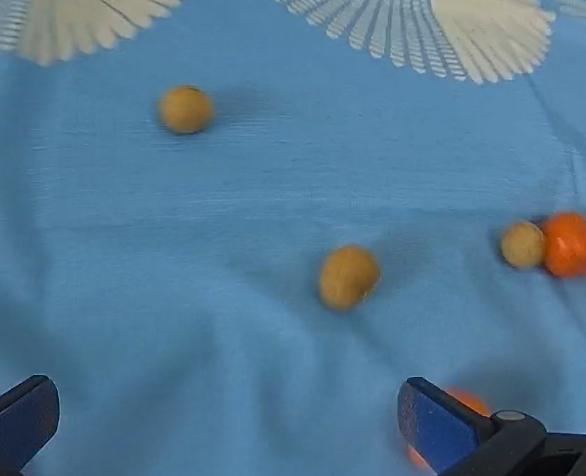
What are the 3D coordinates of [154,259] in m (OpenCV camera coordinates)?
(-0.064, 0.010, 0.234)

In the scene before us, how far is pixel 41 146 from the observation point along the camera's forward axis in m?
0.252

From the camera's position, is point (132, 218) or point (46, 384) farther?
point (132, 218)

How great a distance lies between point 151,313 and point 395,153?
15.9 cm

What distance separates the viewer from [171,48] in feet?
0.983

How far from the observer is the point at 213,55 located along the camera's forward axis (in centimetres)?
30.2

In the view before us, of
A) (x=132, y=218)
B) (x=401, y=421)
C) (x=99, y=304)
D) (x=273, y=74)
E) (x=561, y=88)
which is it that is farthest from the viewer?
(x=561, y=88)

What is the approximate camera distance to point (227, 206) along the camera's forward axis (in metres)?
0.254

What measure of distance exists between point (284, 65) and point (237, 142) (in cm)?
6.9

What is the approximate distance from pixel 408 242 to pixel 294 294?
68mm

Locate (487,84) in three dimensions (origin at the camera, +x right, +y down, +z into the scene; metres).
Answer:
(0.135, -0.105, 0.331)

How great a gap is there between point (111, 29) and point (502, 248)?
26.8 cm

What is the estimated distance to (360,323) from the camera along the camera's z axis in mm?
237

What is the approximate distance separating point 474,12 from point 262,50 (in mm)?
182

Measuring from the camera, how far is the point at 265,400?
212mm

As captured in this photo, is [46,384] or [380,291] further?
[380,291]

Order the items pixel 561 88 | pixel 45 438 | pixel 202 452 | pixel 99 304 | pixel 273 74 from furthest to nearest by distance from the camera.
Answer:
pixel 561 88, pixel 273 74, pixel 99 304, pixel 202 452, pixel 45 438

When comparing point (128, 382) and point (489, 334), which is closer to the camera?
point (128, 382)

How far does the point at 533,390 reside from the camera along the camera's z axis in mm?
236

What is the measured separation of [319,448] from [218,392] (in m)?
0.049

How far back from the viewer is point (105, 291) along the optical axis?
0.730 feet

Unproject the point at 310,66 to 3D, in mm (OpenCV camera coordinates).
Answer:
(12, -105, 310)

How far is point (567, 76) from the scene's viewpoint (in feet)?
1.169
